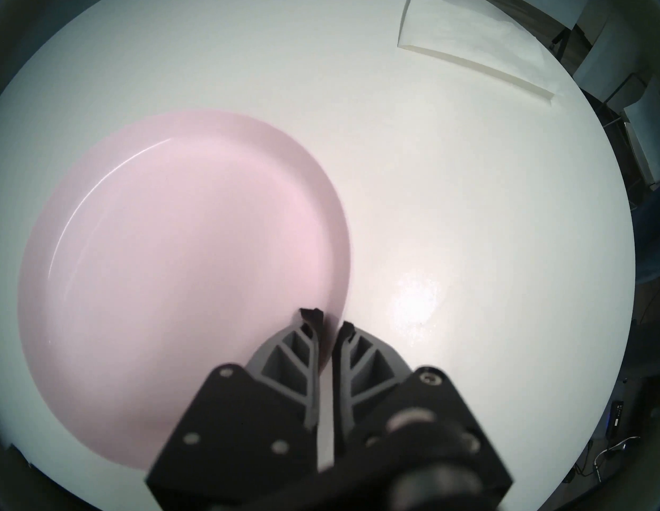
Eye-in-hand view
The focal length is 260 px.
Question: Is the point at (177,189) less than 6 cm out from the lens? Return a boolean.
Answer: False

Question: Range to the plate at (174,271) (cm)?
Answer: ~13 cm

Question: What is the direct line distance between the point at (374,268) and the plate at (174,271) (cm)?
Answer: ~10 cm

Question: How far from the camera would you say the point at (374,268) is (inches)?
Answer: ~5 in

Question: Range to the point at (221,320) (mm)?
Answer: ~119 mm

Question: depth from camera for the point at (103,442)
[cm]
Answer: ~9 cm

